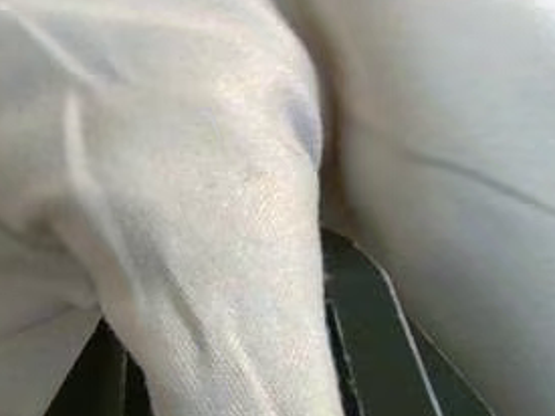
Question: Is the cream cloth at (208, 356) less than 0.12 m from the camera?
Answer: Yes.

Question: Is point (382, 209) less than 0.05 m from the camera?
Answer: No.

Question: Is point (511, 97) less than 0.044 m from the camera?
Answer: No.

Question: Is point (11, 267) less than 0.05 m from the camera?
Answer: No.

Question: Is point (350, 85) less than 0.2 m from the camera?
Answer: Yes.

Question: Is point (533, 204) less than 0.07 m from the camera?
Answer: No.

